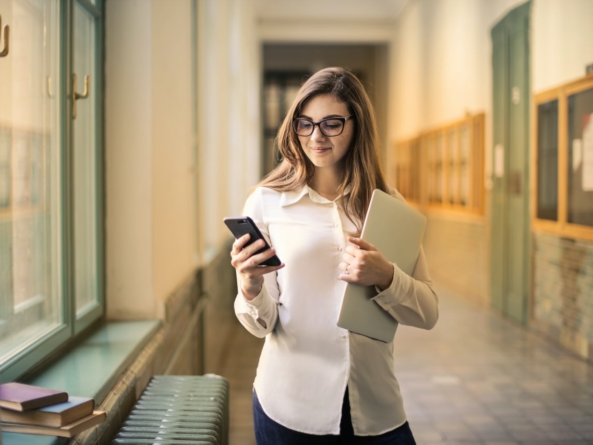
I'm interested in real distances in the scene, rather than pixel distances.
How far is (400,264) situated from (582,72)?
15.1ft

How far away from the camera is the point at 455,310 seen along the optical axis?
26.1ft

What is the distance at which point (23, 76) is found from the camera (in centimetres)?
192

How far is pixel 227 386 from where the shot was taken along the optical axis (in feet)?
8.19

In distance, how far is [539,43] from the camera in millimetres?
6440

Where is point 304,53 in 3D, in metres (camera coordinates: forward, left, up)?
(18.79, -0.26, 5.36)

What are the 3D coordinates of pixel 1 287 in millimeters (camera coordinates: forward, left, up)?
(1797, 899, -199)

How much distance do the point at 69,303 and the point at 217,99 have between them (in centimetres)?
420

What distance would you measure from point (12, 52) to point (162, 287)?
4.71 feet

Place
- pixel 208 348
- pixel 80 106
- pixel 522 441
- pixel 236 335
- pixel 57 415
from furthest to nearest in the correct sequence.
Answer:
pixel 236 335 > pixel 208 348 > pixel 522 441 > pixel 80 106 > pixel 57 415

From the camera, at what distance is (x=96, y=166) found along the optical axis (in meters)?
2.61

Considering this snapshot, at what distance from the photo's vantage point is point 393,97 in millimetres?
15192

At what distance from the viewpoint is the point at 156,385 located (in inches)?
92.0

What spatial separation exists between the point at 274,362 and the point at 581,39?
16.7ft

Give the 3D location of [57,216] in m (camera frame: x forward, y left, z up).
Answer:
(2.22, 0.90, 0.02)

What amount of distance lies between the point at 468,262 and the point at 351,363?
766cm

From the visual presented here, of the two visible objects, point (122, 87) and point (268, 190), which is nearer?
point (268, 190)

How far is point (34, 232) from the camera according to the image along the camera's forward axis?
2.04m

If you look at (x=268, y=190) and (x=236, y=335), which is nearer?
(x=268, y=190)

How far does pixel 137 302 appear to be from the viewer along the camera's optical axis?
2771 mm

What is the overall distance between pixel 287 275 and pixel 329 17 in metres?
13.4

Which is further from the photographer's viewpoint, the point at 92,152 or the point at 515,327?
the point at 515,327

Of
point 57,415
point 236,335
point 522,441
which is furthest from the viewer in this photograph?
point 236,335
